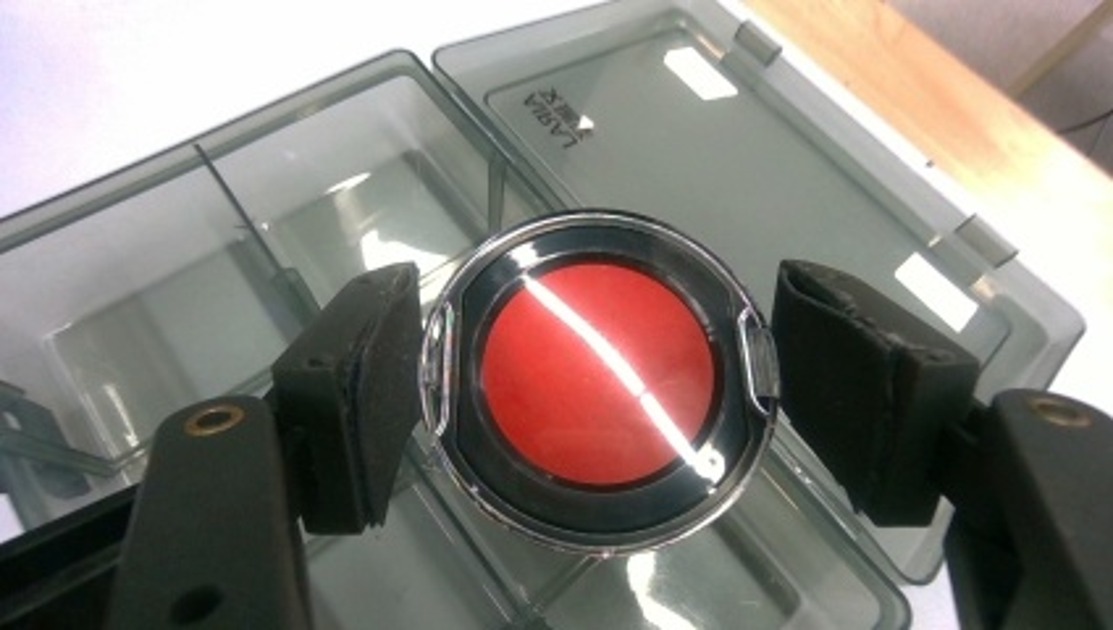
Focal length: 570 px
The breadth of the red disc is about 3.6 centimeters.
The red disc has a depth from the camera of 8.9 centimeters.
